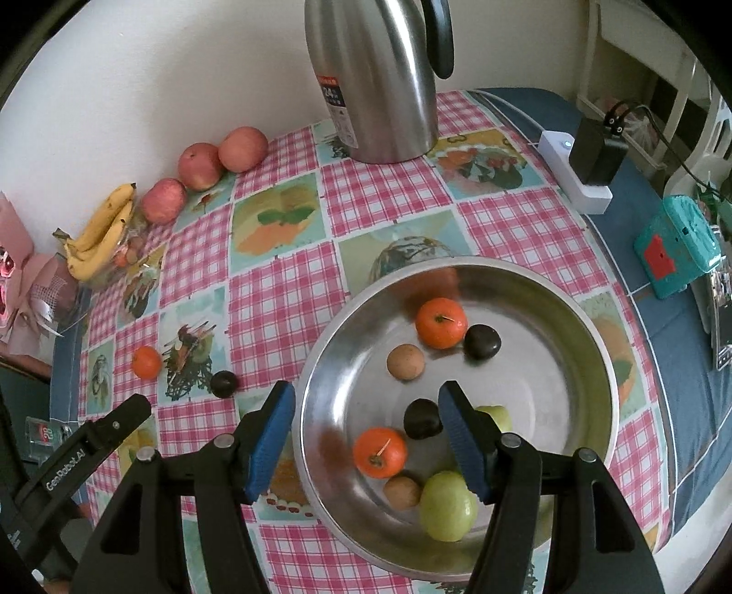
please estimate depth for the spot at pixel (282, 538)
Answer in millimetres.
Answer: 172 mm
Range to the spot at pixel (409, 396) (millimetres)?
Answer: 198 mm
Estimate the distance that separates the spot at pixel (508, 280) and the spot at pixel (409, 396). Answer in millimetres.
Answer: 112 mm
